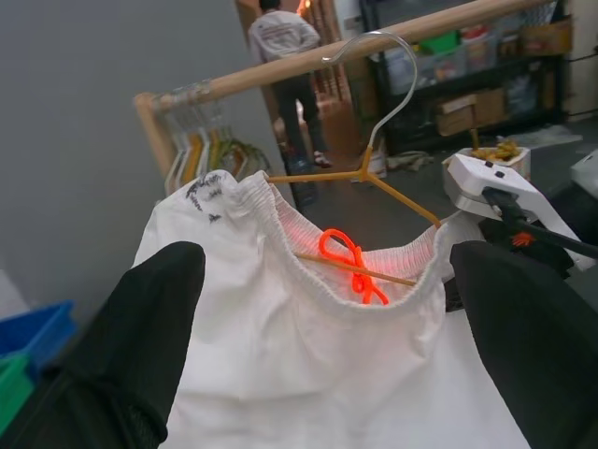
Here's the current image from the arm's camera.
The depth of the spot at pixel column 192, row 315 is 9 cm.
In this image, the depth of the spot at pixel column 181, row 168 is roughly 52 cm.
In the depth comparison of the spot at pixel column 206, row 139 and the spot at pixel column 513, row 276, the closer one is the spot at pixel column 513, row 276.
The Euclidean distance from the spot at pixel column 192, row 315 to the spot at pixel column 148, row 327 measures 3 cm.
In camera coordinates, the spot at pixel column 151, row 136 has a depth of 53 cm.
